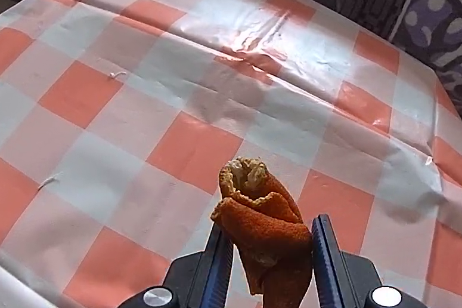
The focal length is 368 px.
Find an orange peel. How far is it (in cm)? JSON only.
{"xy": [264, 238], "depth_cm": 10.0}
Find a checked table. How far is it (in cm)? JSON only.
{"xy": [53, 124], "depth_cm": 25.2}
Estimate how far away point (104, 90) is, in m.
0.283
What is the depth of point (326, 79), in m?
0.340
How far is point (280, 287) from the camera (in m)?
0.108
